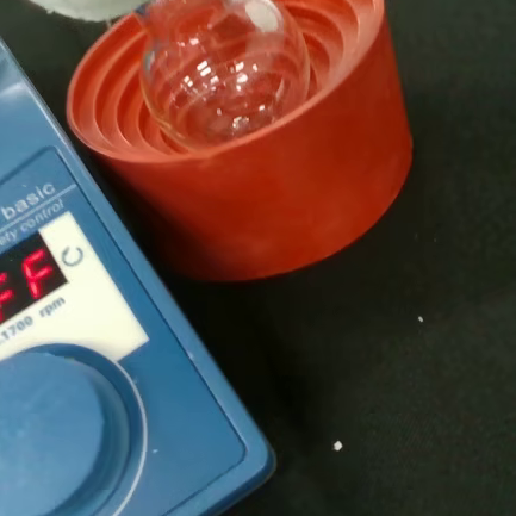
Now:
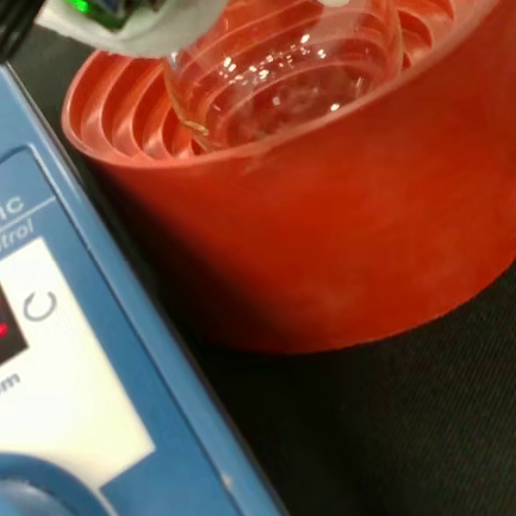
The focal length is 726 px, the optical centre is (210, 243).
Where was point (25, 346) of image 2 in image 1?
[66, 281]
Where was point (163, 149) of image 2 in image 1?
[140, 136]
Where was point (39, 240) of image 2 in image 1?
[68, 213]
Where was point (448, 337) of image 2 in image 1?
[333, 270]
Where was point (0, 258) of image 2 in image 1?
[43, 224]
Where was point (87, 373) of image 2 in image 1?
[106, 297]
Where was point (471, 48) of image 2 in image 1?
[344, 88]
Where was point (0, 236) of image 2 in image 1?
[41, 210]
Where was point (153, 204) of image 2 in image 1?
[137, 183]
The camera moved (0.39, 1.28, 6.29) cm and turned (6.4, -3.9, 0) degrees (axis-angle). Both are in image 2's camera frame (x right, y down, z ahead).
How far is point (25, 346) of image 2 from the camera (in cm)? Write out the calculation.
Same point in image 1: (66, 281)
Lens distortion: small
With the camera's turn undone = (66, 281) rotated by (-6.4, 3.9, 0) degrees = (115, 362)
Shift in x = 115 - 25 = 90 px
Pixels from centre = 115 - 210 = -95 px
Depth = (focal length * move right - pixels from centre * move ahead) / shift = (726 * 0.39 - (-95) * 6.29) / 90 = (283.14 - (-597.55)) / 90 = 880.69 / 90 = 9.8 cm
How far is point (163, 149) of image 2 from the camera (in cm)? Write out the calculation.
Same point in image 1: (140, 136)
Lens distortion: small
With the camera's turn undone = (140, 136) rotated by (-6.4, 3.9, 0) degrees = (190, 218)
Shift in y = 218 - 149 = 69 px
Pixels from centre = 218 - 243 = -25 px
Depth = (focal length * move down - pixels from centre * move ahead) / shift = (726 * 1.28 - (-25) * 6.29) / 69 = (929.28 - (-157.25)) / 69 = 1086.53 / 69 = 15.7 cm
